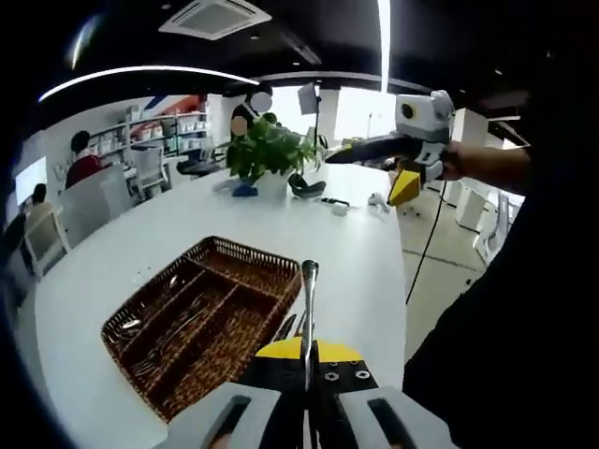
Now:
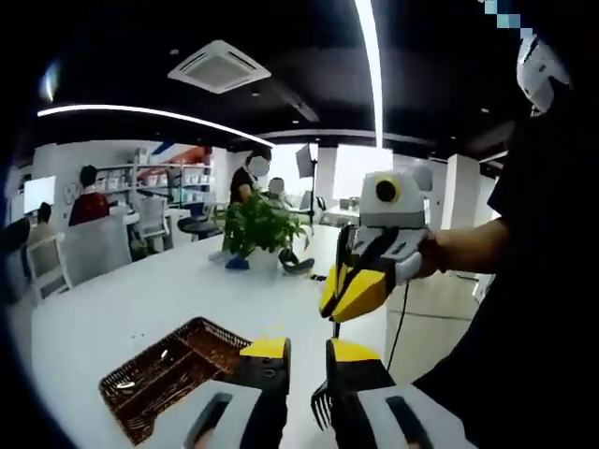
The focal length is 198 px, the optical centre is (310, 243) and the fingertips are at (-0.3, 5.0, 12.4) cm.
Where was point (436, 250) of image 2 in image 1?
[456, 161]
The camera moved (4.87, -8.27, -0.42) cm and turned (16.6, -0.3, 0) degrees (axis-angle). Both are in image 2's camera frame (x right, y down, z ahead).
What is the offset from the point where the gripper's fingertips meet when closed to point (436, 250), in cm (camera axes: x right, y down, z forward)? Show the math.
In image 1: (456, 161)
Lens distortion: too large to triangulate
Depth ≈ 22.5 cm
Right of the camera ≈ 16.8 cm
Down from the camera ≈ 0.9 cm
Offset = (right, down, depth) − fingertips = (16.8, 0.9, 22.5) − (-0.3, 5.0, 12.4) = (17.1, -4.1, 10.1) cm
Between the fingers? no
